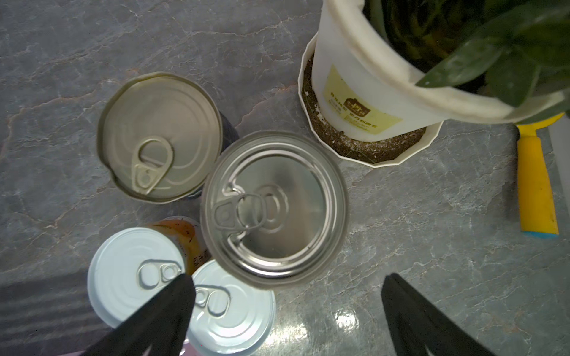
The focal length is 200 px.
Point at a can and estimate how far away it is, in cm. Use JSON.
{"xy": [165, 132], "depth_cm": 11.9}
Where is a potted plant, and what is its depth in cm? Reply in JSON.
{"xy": [497, 47], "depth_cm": 7.4}
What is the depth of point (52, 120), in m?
0.219
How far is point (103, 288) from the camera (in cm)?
15.5
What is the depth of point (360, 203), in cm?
22.6
